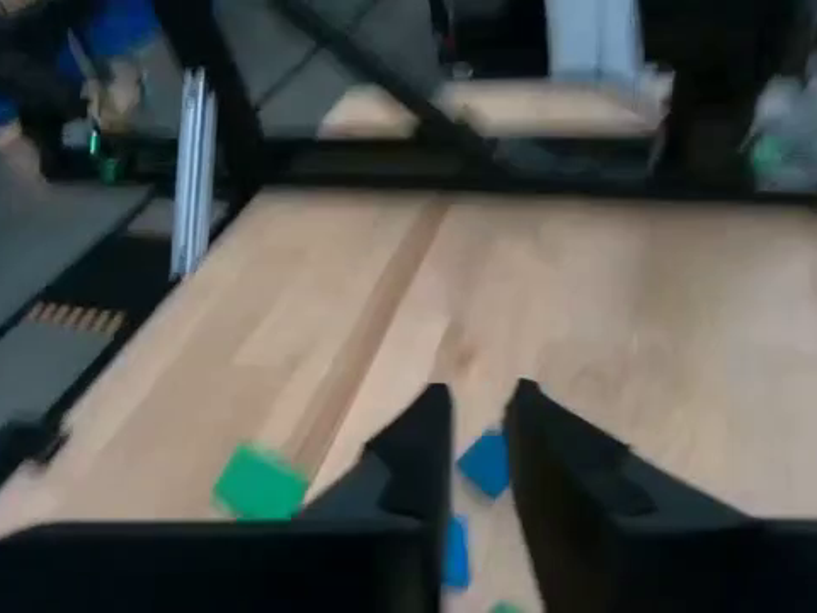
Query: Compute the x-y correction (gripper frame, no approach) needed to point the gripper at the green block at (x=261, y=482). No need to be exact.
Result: 0.09 metres to the left, 0.12 metres down.
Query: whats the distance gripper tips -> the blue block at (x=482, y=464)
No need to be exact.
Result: 0.17 metres.
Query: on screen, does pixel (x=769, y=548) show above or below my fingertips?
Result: Below.
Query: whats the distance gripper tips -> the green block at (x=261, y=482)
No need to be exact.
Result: 0.19 metres.
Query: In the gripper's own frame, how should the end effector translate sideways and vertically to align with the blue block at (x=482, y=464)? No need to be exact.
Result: 0.02 metres to the right, 0.11 metres down.
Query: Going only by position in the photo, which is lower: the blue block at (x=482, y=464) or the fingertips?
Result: The blue block at (x=482, y=464).
